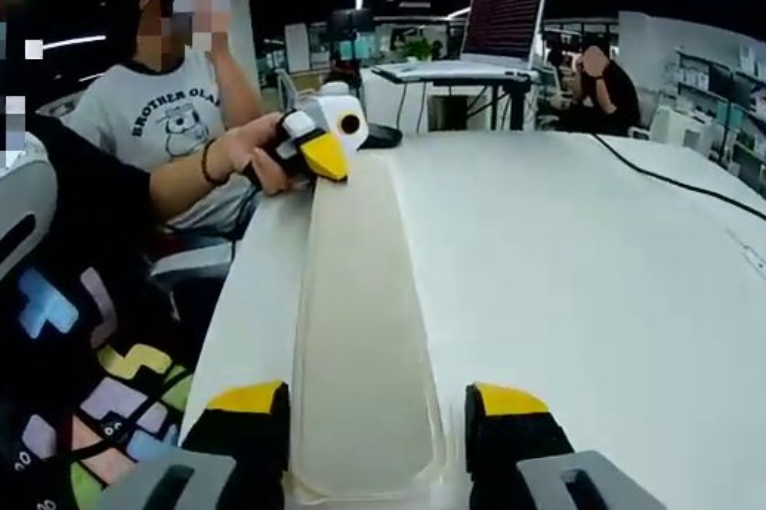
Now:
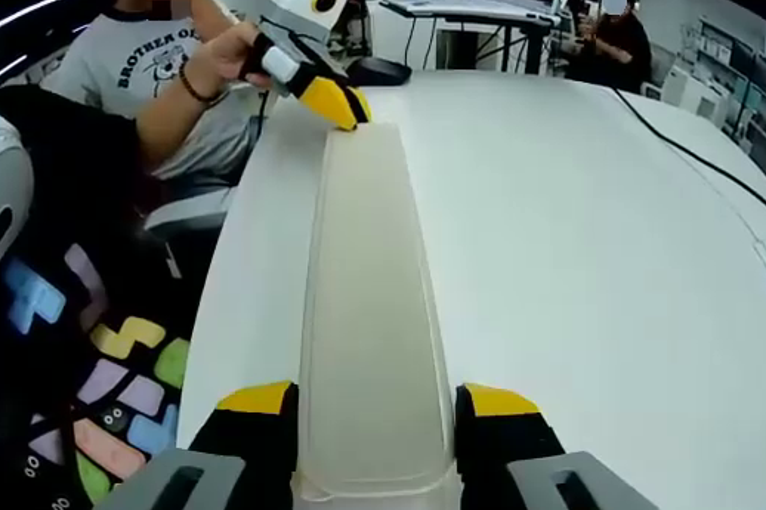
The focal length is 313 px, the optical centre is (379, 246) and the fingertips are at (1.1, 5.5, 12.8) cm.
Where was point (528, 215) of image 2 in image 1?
[514, 250]
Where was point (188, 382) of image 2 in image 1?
[189, 403]
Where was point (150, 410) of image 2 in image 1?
[152, 427]
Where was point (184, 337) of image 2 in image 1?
[189, 368]
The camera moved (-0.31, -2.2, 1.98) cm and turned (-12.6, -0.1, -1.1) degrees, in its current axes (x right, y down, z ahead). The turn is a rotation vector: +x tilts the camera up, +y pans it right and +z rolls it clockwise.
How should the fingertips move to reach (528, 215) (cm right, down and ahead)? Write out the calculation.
In image 1: (514, 250)
Lens distortion: too large to triangulate
Depth by eye: about 20.6 cm
Right of the camera: about 10.8 cm
Down from the camera: about -2.3 cm
Offset = (right, down, depth) - fingertips = (10.8, -2.3, 20.6) - (1.1, 5.5, 12.8) = (9.7, -7.8, 7.8) cm
Between the fingers? no
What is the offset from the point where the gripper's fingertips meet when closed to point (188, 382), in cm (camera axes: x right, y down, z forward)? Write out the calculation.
In image 1: (189, 403)
Lens distortion: significant, but it mostly cancels in the depth
Without the rotation = (189, 403) rotated by (12.6, 0.1, 1.1) degrees = (202, 321)
Disparity in y = 321 - 382 = -61 px
Pixels from centre = 321 - 246 = 75 px
Depth = (focal length * move down - pixels from centre * move ahead) / disparity = (313 * (-2.2) - 75 * 1.98) / (-61) = (-688.6 - 148.5) / (-61) = -837.1 / (-61) = 13.7 cm
Right of the camera: about -10.5 cm
Down from the camera: about 7.5 cm
Offset = (right, down, depth) - fingertips = (-10.5, 7.5, 13.7) - (1.1, 5.5, 12.8) = (-11.6, 2.0, 0.9) cm
Between the fingers? no
